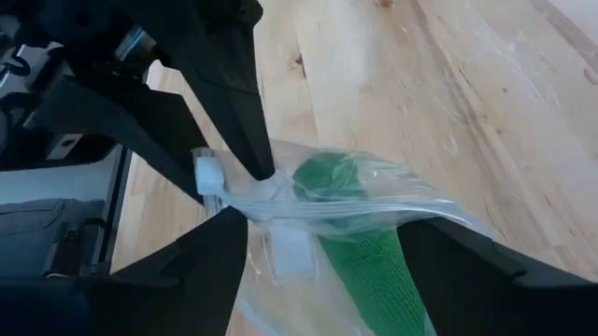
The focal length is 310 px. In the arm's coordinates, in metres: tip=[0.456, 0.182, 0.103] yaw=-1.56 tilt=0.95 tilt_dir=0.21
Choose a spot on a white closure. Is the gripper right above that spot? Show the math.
White closure: at (209, 175)
Where the gripper would land: (327, 218)
Gap right in the image: about -0.037 m
Gap up in the image: about 0.011 m
Image right, in the arm's axes = (cos(yaw), sin(yaw)) = (cos(-1.56), sin(-1.56)) = (0.011, -1.000)
Image up, in the arm's axes = (-sin(yaw), cos(yaw)) = (1.000, 0.011)
Move = gap right * image right + gap up * image up = -0.037 * (0.011, -1.000) + 0.011 * (1.000, 0.011) = (0.011, 0.037) m
Goal = tip + move = (0.456, 0.182) + (0.011, 0.037) = (0.467, 0.219) m
Length of the move = sqrt(0.011^2 + 0.037^2) = 0.039 m
Lined up (within 0.02 m)? 0.039 >= 0.02, so no
